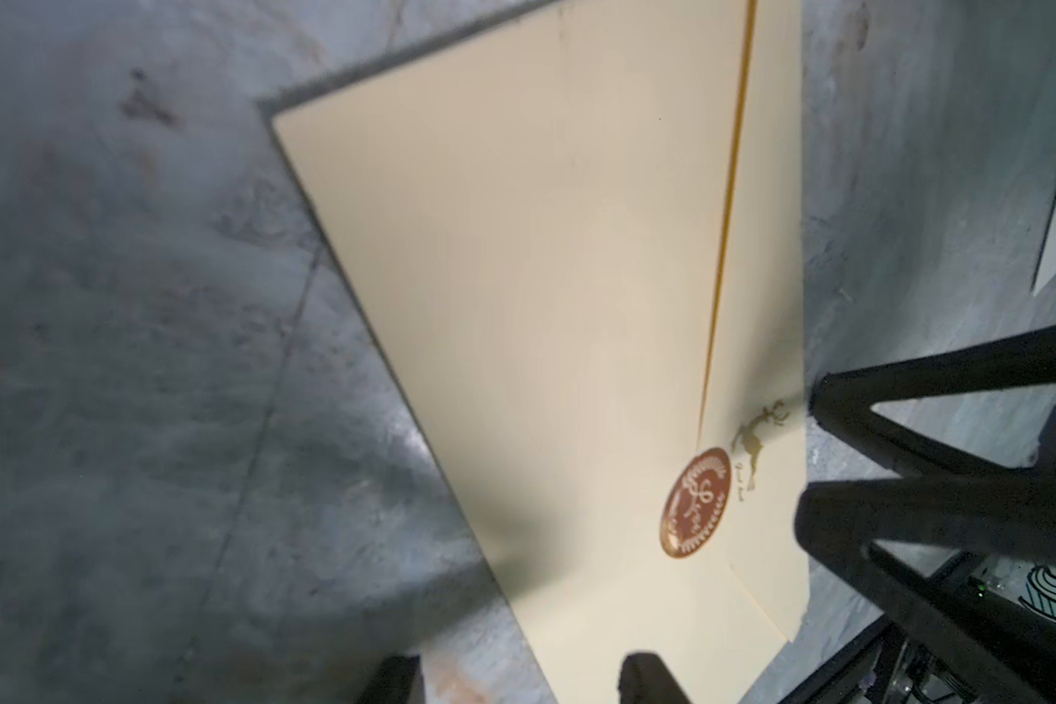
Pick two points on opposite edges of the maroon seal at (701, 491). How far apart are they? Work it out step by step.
Real size ≈ 3.1 cm
Endpoints: (670, 555), (723, 449)
Size in pixels = √((723 − 670)² + (555 − 449)²) = 119 px
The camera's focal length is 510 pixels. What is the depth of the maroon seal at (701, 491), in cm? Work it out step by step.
Distance from the camera = focal length × real size ÷ size in pixels = 510 × 3.1 ÷ 119 = 13.3 cm
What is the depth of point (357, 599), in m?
0.09
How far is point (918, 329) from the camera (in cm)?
20.0
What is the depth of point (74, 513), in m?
0.06
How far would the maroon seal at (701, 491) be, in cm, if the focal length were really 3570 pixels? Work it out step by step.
Distance from the camera = focal length × real size ÷ size in pixels = 3570 × 3.1 ÷ 119 = 93.0 cm
